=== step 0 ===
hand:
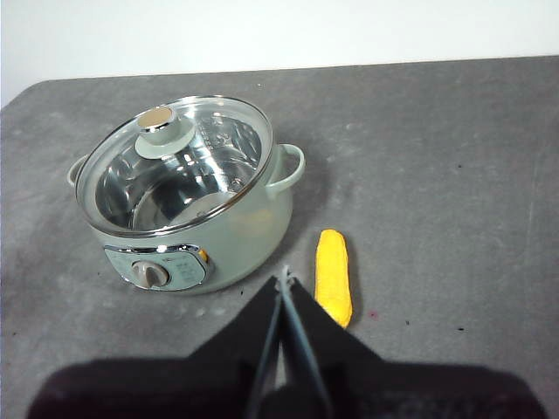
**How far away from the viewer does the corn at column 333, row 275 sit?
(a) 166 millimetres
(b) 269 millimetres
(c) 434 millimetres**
c

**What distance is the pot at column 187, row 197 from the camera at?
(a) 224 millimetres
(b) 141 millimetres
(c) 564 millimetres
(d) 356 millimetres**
c

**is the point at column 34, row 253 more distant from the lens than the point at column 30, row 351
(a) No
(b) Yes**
b

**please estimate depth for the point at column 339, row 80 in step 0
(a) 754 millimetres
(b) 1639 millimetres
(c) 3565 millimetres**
a

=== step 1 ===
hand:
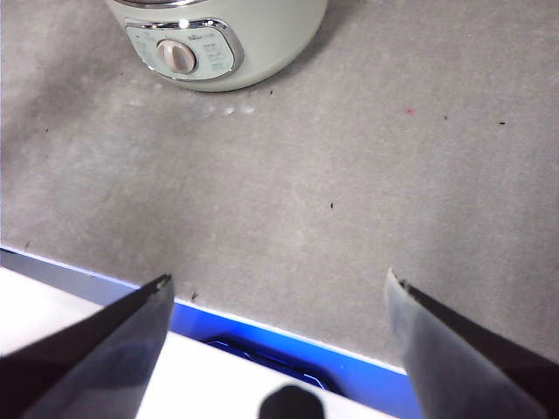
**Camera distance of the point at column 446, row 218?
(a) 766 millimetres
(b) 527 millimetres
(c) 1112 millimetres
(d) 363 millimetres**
d

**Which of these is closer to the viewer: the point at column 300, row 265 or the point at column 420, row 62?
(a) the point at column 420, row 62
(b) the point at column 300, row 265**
b

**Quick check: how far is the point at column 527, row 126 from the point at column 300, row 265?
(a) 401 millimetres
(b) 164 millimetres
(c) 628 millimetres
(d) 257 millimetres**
d

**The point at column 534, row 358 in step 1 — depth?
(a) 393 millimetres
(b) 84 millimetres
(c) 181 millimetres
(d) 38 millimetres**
b

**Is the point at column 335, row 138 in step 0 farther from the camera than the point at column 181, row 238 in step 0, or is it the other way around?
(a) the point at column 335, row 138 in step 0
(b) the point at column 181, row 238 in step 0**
a

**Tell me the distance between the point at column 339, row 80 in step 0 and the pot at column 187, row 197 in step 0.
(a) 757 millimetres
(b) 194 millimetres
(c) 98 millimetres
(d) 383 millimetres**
d

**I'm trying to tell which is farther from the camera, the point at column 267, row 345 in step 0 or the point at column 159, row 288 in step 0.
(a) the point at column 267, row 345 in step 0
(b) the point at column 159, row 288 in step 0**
b

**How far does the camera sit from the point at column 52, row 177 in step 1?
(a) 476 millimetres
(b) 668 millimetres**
a

